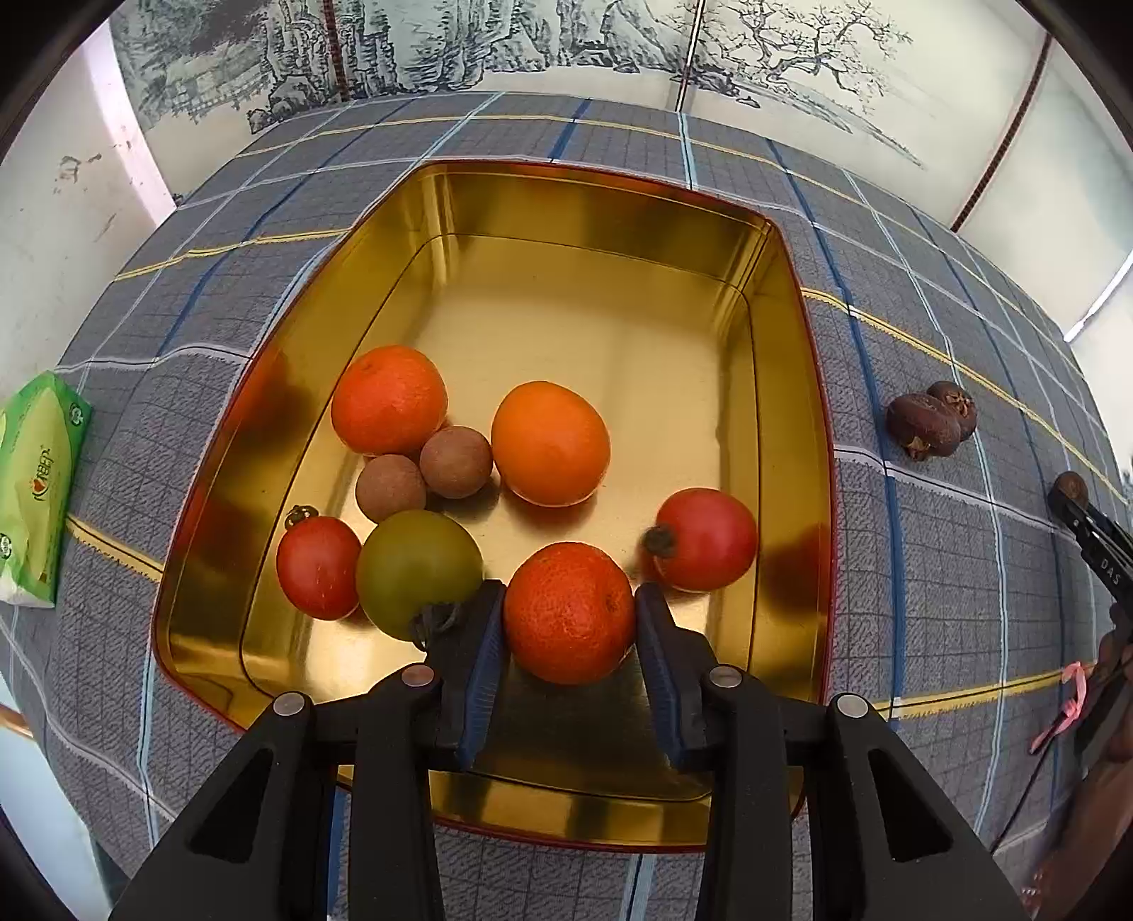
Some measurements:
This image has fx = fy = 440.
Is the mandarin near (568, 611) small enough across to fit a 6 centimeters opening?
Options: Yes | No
Yes

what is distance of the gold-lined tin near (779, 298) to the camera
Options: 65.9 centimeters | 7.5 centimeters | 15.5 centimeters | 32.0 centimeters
15.5 centimeters

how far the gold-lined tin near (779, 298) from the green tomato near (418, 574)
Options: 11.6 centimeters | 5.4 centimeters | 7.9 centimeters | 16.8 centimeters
16.8 centimeters

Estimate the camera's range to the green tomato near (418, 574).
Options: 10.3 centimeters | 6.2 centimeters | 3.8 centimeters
10.3 centimeters

